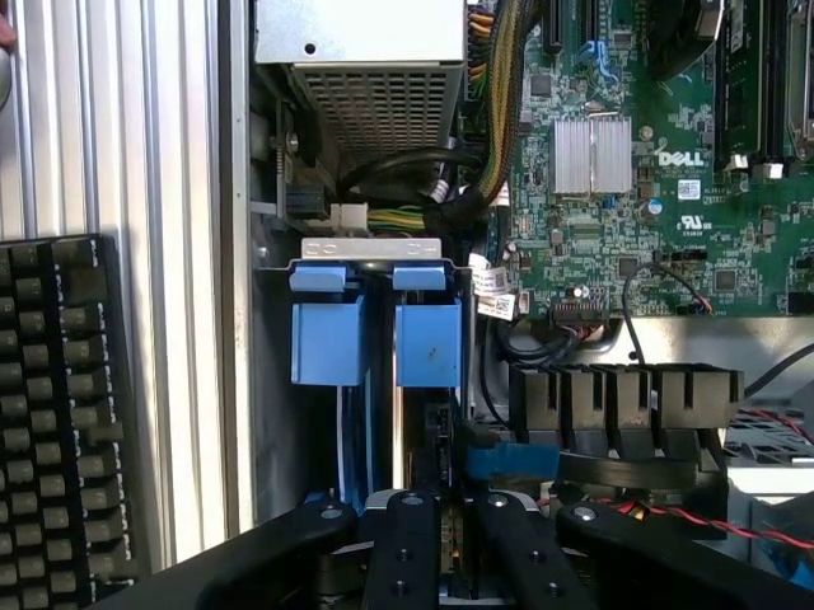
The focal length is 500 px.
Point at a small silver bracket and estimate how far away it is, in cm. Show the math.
Location: (372, 248)
Opposite edges: (302, 249), (440, 249)
Size in the image = 440 - 302 = 138 px
True size: about 4.4 cm
Distance = focal length * true size / size in the image = 500 * 4.4 / 138 = 15.9 cm
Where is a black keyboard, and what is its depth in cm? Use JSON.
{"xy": [57, 420], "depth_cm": 29.1}
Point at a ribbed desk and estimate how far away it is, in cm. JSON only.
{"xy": [178, 254], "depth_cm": 32.4}
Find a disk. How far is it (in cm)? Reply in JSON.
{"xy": [429, 346], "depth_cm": 15.9}
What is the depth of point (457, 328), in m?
0.159
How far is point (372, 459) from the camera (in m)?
0.203
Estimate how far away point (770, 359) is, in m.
0.309
